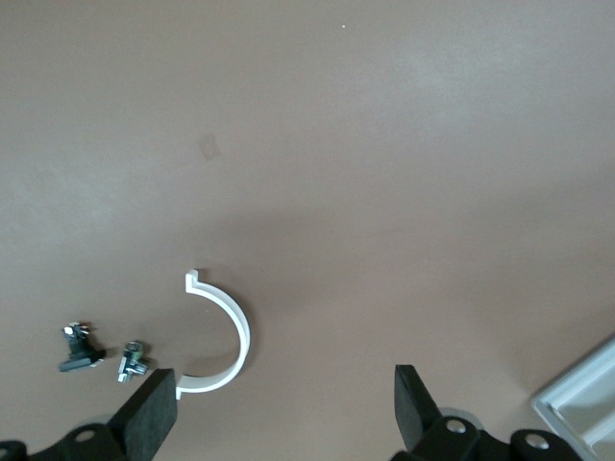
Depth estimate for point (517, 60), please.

426 mm

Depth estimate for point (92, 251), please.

507 mm

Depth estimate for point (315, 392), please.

537 mm

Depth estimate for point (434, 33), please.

424 mm

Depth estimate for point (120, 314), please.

526 mm

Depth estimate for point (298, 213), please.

480 mm

